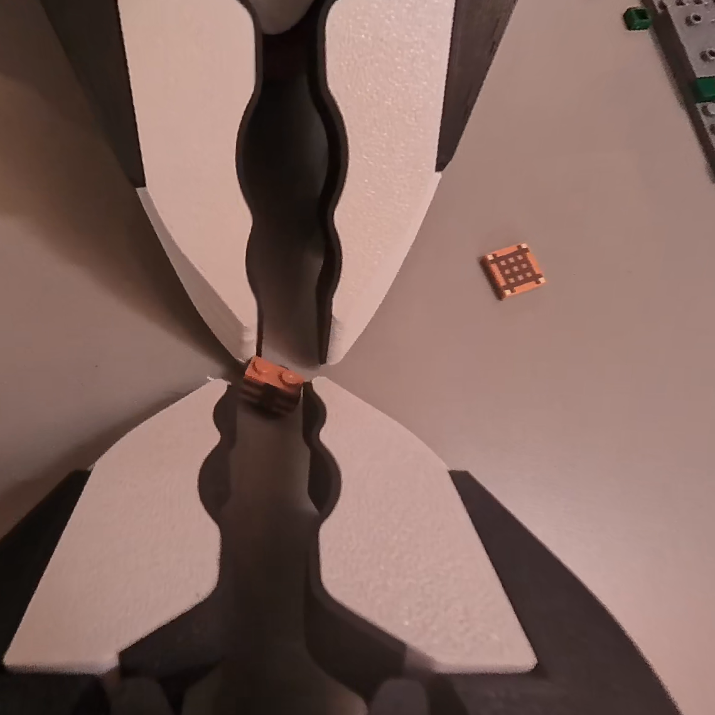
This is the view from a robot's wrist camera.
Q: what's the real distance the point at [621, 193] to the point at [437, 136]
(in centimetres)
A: 11.1
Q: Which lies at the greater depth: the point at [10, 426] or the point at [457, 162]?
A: point at [457, 162]
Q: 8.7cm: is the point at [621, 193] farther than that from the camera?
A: yes
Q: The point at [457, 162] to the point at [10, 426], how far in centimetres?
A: 17.0
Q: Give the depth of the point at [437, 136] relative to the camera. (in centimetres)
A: 12.4
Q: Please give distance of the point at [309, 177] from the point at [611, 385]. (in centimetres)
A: 11.9
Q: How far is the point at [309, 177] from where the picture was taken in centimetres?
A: 17.8
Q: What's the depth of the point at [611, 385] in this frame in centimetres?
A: 18.0
